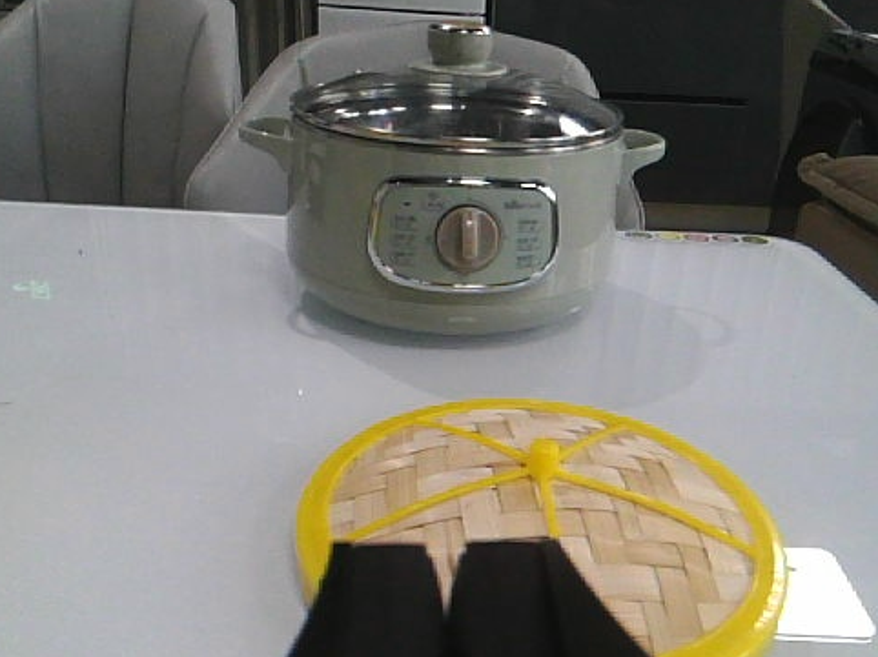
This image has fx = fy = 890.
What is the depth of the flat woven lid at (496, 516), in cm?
40.1
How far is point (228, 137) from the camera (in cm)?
95.8
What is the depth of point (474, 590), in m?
0.104
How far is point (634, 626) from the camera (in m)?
0.341
